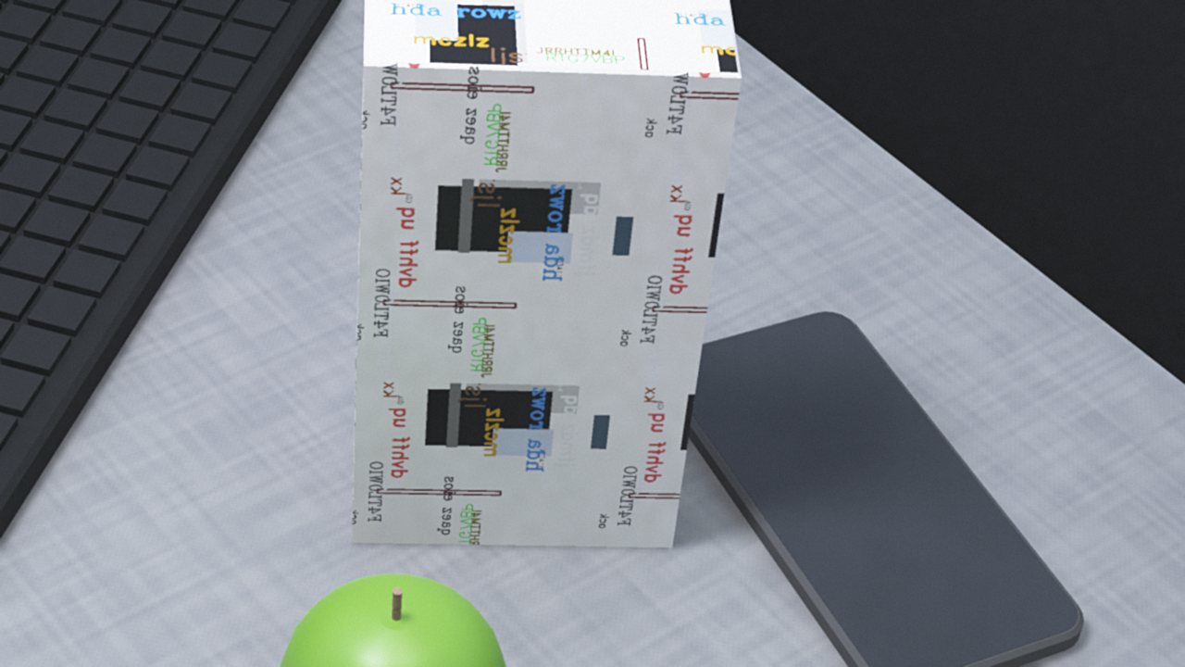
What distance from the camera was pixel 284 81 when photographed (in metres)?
0.92

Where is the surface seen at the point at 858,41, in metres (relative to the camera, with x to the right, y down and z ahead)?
(0.145, -0.159, 1.417)

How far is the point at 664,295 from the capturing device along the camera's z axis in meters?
0.71

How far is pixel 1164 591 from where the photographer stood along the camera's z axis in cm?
78.3

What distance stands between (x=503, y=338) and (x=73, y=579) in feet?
0.48

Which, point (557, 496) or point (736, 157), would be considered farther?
point (736, 157)

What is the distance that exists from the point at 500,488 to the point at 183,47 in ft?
0.80

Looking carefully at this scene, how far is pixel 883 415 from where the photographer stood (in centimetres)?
81.8

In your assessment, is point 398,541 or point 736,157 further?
point 736,157

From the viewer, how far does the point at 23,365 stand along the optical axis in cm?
79.3

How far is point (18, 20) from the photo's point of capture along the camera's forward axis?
3.017ft

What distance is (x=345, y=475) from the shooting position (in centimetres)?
79.2

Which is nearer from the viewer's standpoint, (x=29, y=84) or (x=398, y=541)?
(x=398, y=541)

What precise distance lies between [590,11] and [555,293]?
8.0 cm

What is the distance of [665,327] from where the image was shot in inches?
28.28

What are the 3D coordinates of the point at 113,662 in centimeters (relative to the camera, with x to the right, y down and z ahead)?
(-13.5, 9.2, 73.1)

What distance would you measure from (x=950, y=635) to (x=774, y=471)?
0.08 m
